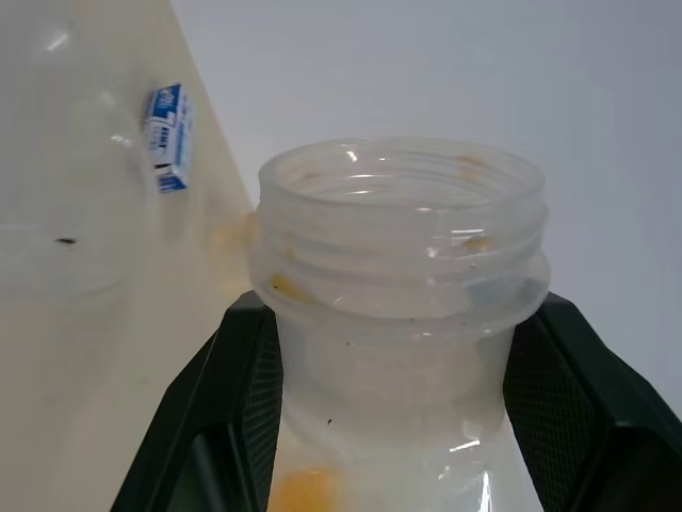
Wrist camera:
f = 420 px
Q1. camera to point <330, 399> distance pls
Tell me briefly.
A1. 8.0 cm or so.

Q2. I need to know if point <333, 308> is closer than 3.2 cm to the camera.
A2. no

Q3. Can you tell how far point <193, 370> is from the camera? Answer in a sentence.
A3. Point <193, 370> sits about 6.5 cm away.

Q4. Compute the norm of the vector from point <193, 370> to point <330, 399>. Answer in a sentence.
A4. They're about 2.7 cm apart.

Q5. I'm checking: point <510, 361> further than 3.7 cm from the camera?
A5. yes

